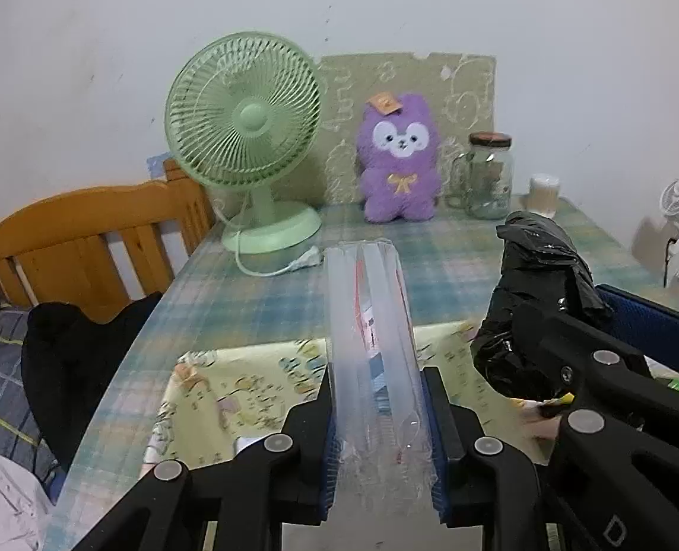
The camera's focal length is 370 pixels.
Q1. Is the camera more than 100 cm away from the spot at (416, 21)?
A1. No.

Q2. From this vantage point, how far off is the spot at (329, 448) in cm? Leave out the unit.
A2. 8

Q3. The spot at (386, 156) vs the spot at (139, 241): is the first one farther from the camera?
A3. No.

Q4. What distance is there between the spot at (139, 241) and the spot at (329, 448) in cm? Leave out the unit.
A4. 79

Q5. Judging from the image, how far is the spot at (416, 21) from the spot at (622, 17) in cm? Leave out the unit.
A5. 46

